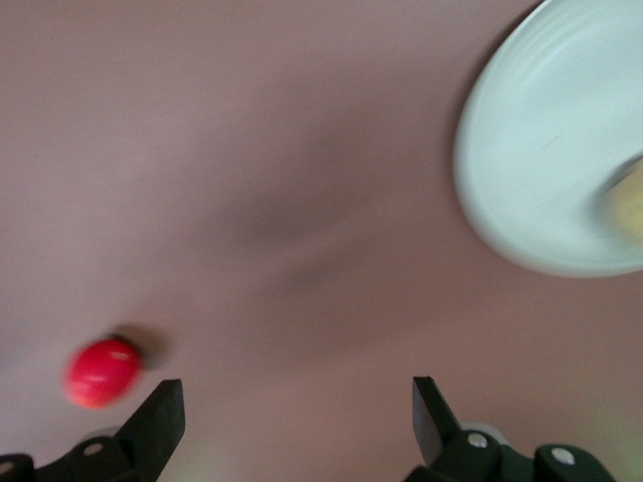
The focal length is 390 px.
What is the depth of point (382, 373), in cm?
43.9
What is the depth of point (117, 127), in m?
0.343
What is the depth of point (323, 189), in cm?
34.3
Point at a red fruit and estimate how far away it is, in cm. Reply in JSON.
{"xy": [98, 376], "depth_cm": 42.3}
